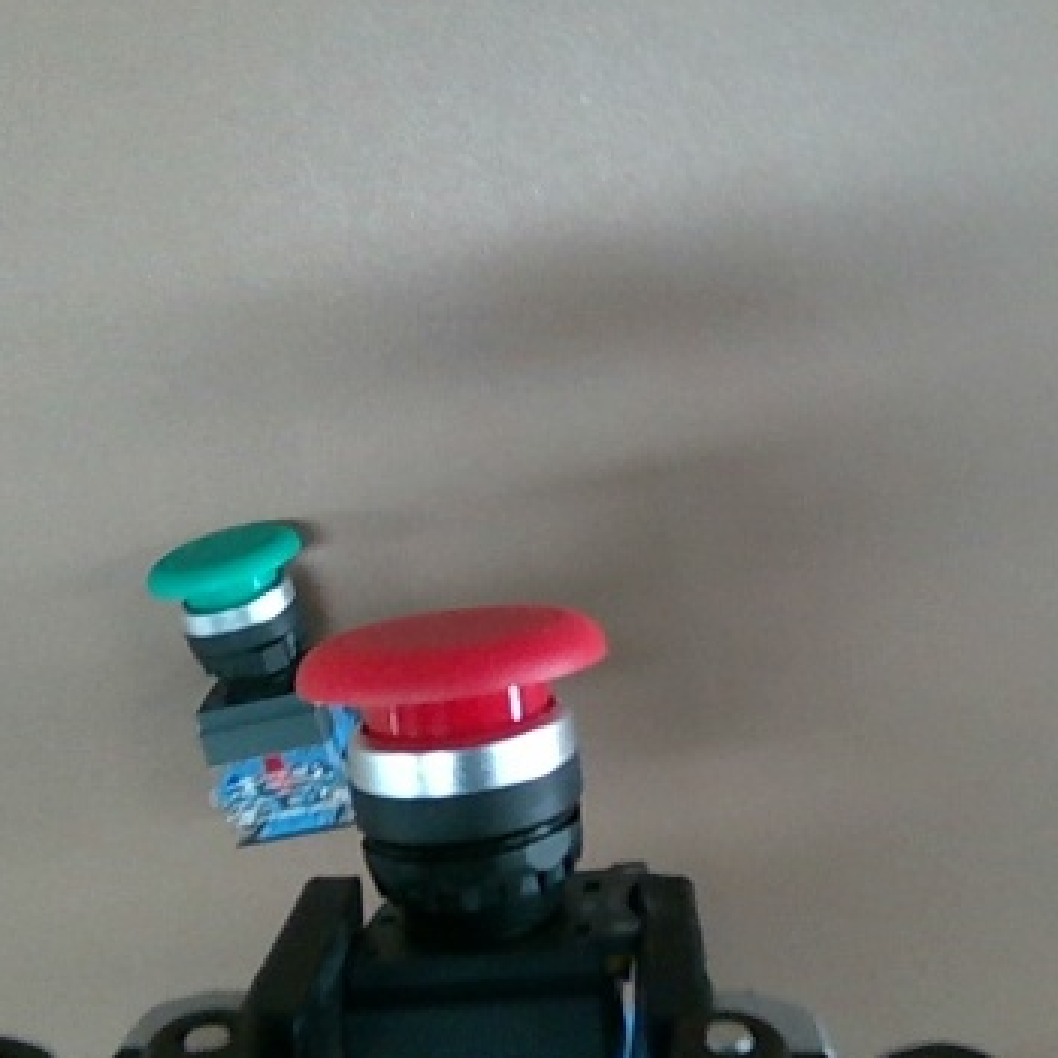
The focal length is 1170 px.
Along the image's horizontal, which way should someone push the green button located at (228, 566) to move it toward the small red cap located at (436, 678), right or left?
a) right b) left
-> a) right
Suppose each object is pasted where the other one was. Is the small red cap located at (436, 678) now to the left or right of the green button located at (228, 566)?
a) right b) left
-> b) left
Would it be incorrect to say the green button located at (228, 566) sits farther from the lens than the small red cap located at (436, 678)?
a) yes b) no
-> b) no
